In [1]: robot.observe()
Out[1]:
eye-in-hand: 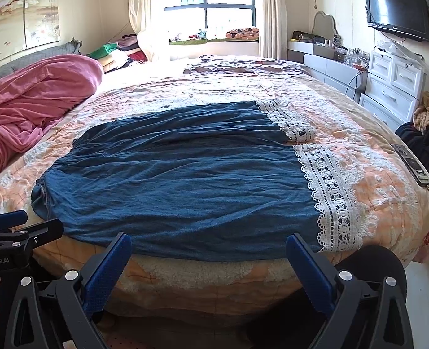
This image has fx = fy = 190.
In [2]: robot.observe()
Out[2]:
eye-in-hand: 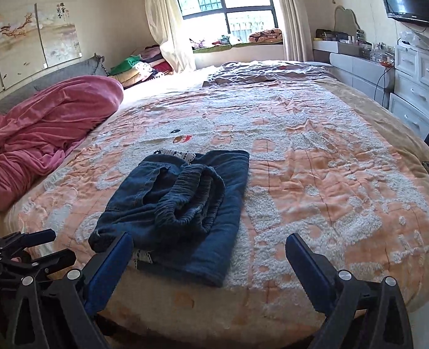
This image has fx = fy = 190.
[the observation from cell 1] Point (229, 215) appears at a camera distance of 0.202 m.
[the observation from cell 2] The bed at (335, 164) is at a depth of 0.286 m.
